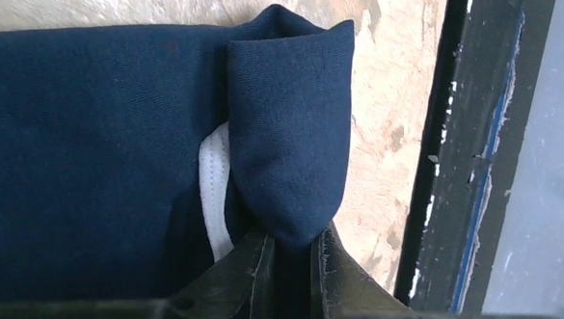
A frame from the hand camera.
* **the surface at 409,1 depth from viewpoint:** 17.8 centimeters
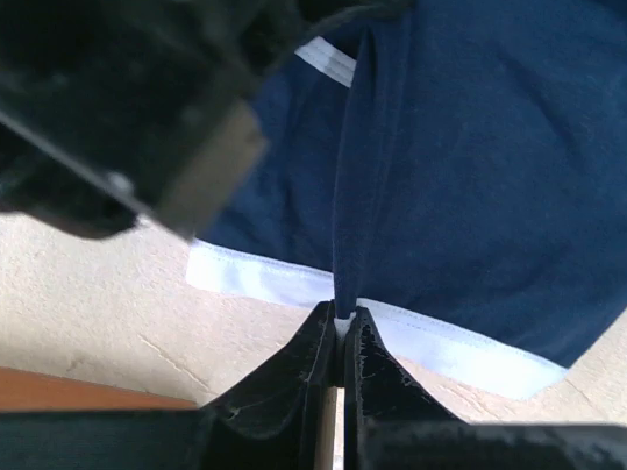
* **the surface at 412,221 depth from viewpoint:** 17.2 centimeters
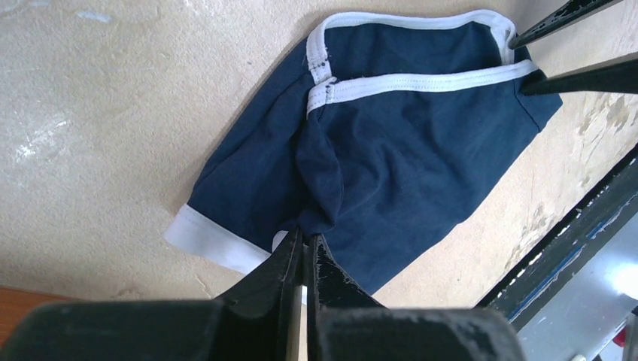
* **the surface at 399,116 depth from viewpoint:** 17.4 centimeters
